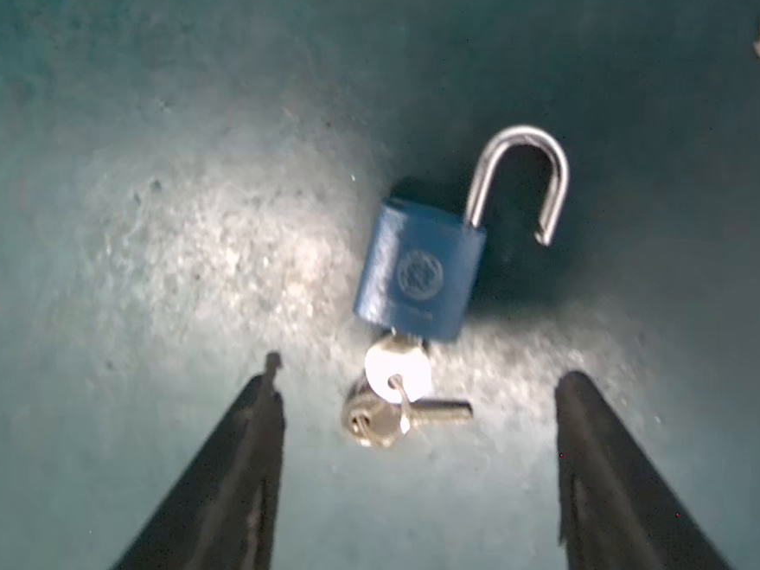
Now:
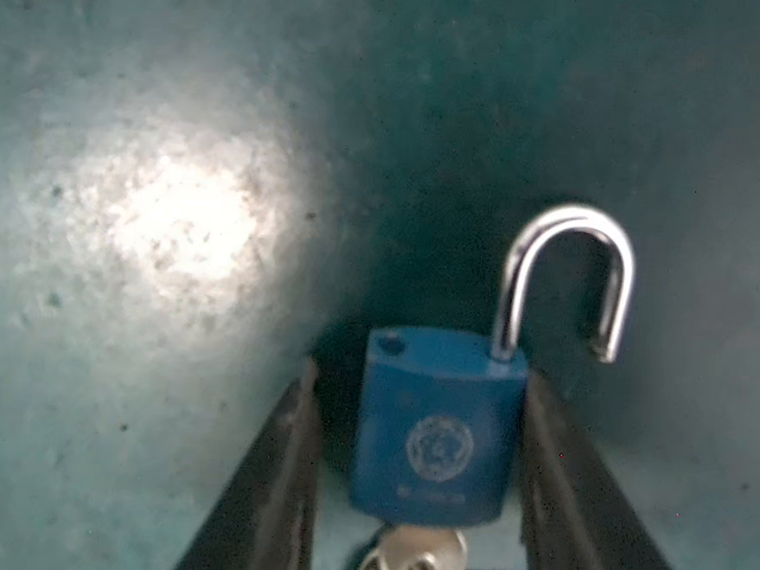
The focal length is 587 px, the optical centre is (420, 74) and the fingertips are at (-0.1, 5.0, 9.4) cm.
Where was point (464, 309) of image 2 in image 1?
[439, 194]
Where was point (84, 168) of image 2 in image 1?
[183, 91]
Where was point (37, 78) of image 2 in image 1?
[156, 31]
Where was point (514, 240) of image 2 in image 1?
[482, 150]
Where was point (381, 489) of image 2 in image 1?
[377, 304]
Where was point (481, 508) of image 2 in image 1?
[446, 322]
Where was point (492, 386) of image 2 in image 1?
[460, 236]
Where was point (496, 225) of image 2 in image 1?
[453, 132]
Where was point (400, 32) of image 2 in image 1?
out of view
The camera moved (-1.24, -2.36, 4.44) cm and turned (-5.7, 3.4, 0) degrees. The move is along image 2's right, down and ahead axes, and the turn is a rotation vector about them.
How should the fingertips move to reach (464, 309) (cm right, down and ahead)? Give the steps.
Same point in image 1: (439, 194)
Lens distortion: small
With the camera's turn undone = (439, 194) rotated by (5.7, -3.4, 0) degrees = (404, 134)
Shift in y = 134 - 309 = -175 px
Pixels from centre = 134 - 74 = 60 px
Depth = (focal length * move down - pixels from centre * move ahead) / shift = (587 * (-2.36) - 60 * 4.44) / (-175) = (-1385.32 - 266.4) / (-175) = -1651.72 / (-175) = 9.4 cm
Right of the camera ≈ 0.7 cm
Down from the camera ≈ 3.6 cm
Offset = (right, down, depth) - fingertips = (0.7, 3.6, 9.4) - (-0.1, 5.0, 9.4) = (0.8, -1.4, 0.0) cm
Would closing now pinch that exact spot? maybe
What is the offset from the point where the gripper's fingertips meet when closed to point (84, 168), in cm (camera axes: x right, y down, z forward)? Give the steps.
Same point in image 1: (183, 91)
Lens distortion: small
With the camera's turn undone = (183, 91) rotated by (5.7, -3.4, 0) degrees = (141, 32)
Shift in y = 32 - 168 = -136 px
Pixels from centre = 32 - 74 = -42 px
Depth = (focal length * move down - pixels from centre * move ahead) / shift = (587 * (-2.36) - (-42) * 4.44) / (-136) = (-1385.32 - (-186.48)) / (-136) = -1198.84 / (-136) = 8.8 cm
Right of the camera = (x - centre x) * depth / focal length = (84 - 420) * 8.8 / 587 = -5.0 cm
Down from the camera = (y - centre y) * depth / focal length = (168 - 74) * 8.8 / 587 = 1.4 cm
Offset = (right, down, depth) - fingertips = (-5.0, 1.4, 8.8) - (-0.1, 5.0, 9.4) = (-4.9, -3.6, -0.6) cm
Would closing now pinch that exact spot? no
